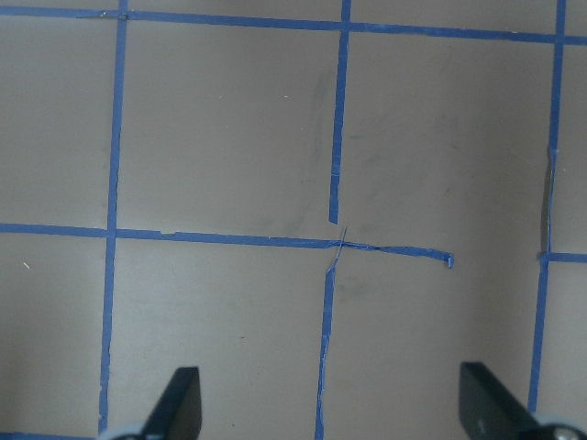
how far away is the surface at column 492, row 330 from the camera in this shot
1: 73.6 centimetres
2: 47.3 centimetres
=> 2: 47.3 centimetres
Judge whether the surface at column 97, row 187 lies more than 32 centimetres away from the camera.
1: No
2: Yes
=> 2: Yes
From where this photo was taken, how far away is the surface at column 369, row 157?
1: 88.0 centimetres
2: 46.6 centimetres
=> 2: 46.6 centimetres
What's the distance from my viewpoint to the surface at column 337, row 122?
1: 46.4 centimetres
2: 69.3 centimetres
3: 31.1 centimetres
=> 1: 46.4 centimetres
